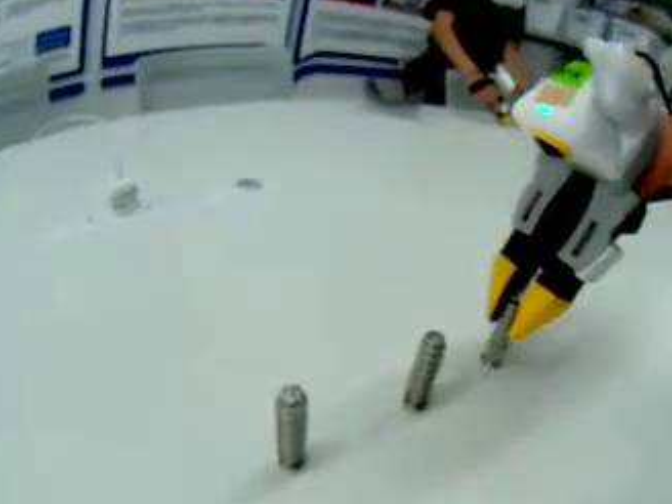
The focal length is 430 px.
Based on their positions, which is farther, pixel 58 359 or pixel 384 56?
pixel 384 56

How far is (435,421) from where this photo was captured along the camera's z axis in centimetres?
25.3

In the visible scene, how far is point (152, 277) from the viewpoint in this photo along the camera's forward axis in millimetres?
365

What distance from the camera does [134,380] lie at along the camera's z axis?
262 millimetres

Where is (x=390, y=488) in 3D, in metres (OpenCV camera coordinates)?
(0.026, 0.127, 0.208)

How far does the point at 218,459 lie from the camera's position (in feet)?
0.711

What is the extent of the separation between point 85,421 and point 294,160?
0.510 metres

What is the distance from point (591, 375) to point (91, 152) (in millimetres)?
822

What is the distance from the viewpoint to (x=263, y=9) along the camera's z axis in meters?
1.987

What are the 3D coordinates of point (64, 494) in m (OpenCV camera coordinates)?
(-0.161, 0.119, 0.181)

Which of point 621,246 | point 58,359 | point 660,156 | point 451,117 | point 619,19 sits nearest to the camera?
point 660,156

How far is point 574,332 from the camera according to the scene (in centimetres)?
35.4

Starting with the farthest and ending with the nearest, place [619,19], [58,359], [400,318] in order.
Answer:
[619,19] > [400,318] > [58,359]

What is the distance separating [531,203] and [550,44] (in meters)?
2.743

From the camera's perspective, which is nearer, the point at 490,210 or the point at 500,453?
the point at 500,453

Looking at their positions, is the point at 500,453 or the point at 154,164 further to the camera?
the point at 154,164

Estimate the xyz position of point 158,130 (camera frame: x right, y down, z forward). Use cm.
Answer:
(-36.6, -26.3, 82.3)

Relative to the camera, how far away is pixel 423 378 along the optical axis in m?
0.248

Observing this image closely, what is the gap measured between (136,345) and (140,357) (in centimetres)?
1.4

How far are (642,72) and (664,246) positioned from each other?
65.4cm

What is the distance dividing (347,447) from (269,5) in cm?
228.4

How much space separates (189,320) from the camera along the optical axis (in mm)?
319

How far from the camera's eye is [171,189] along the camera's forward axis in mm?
539
